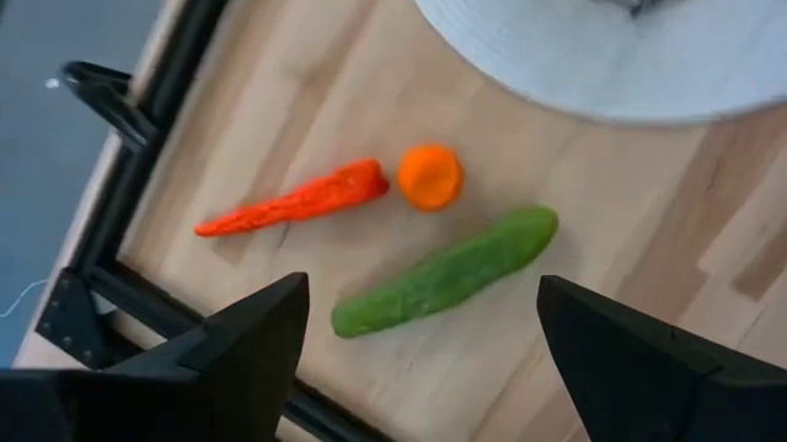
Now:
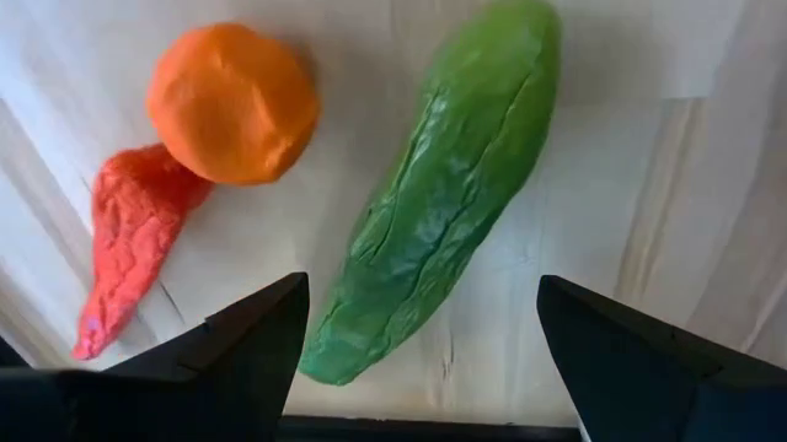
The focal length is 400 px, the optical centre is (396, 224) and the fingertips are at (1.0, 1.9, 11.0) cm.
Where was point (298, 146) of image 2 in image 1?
[444, 205]
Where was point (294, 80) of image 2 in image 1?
[458, 185]
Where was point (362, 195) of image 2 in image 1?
[436, 245]
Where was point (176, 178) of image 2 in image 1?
[378, 185]
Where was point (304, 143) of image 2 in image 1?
[448, 205]
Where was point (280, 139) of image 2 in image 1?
[446, 197]
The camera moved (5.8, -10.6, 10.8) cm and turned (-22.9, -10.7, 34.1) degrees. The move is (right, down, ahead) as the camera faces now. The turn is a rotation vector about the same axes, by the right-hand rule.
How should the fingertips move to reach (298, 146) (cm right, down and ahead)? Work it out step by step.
In image 1: (444, 205)
Lens distortion: small
Without the rotation = (444, 205) rotated by (22.9, 10.7, -34.1) degrees = (455, -15)
Disparity in y = -15 - 146 = -161 px
Pixels from centre = -15 - 224 = -239 px
Depth = (focal length × move down - pixels from centre × move ahead) / disparity = (400 × (-10.6) - (-239) × 10.8) / (-161) = (-4240 - (-2581.2)) / (-161) = -1658.8 / (-161) = 10.3 cm
Right of the camera = (x - centre x) × depth / focal length = (298 - 396) × 10.3 / 400 = -2.5 cm
Down from the camera = (y - centre y) × depth / focal length = (146 - 224) × 10.3 / 400 = -2.0 cm
From the fingertips = (right, down, depth) - fingertips = (-2.5, -2.0, 10.3) - (1.0, 1.9, 11.0) = (-3.5, -3.9, -0.7) cm
Is that point where the fingertips would close? no
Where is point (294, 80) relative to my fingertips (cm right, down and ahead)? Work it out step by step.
In image 1: (458, 185)
Lens distortion: small
Without the rotation = (458, 185) rotated by (22.9, 10.7, -34.1) degrees = (457, -49)
Disparity in x = 457 - 294 = 163 px
Pixels from centre = 457 - 396 = 61 px
Depth = (focal length × move right - pixels from centre × move ahead) / disparity = (400 × 5.8 - 61 × 10.8) / 163 = (2320 - 658.8) / 163 = 1661.2 / 163 = 10.2 cm
Right of the camera = (x - centre x) × depth / focal length = (294 - 396) × 10.2 / 400 = -2.6 cm
Down from the camera = (y - centre y) × depth / focal length = (80 - 224) × 10.2 / 400 = -3.7 cm
From the fingertips = (right, down, depth) - fingertips = (-2.6, -3.7, 10.2) - (1.0, 1.9, 11.0) = (-3.6, -5.6, -0.8) cm
Is that point where the fingertips would close? no
